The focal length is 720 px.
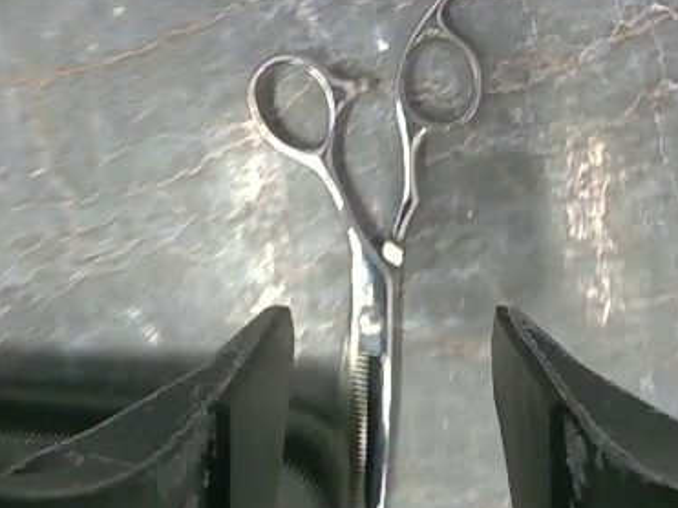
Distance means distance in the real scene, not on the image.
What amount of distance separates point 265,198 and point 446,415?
0.271ft

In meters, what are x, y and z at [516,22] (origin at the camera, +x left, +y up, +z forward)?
(-0.046, 0.060, 0.179)

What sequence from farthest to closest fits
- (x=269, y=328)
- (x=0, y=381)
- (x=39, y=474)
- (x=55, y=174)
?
(x=0, y=381) > (x=55, y=174) > (x=269, y=328) > (x=39, y=474)

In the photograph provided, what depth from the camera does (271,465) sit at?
0.126 metres

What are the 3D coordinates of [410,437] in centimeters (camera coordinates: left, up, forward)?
(-2.2, -5.5, 21.5)

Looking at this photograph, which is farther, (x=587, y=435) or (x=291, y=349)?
(x=291, y=349)

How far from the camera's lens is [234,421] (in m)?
0.097

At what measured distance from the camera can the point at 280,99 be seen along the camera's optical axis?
7.73 inches

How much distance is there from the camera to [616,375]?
198 millimetres

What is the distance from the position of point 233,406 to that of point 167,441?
0.014 m

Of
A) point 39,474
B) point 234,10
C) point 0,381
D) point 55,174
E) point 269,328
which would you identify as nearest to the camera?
point 39,474

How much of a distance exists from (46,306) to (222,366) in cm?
13.4

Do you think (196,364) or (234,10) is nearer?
(234,10)

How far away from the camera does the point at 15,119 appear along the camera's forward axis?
21.3cm

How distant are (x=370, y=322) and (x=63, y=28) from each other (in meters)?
0.119

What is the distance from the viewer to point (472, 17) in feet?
0.594

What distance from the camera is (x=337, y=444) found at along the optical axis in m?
0.206

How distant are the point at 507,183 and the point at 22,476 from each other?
0.146m

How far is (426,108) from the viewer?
0.622 ft

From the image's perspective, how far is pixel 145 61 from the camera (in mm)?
201

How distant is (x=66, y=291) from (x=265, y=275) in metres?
0.063

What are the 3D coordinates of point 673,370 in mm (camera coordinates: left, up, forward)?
(-94, -33, 195)

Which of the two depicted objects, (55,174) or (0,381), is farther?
(0,381)
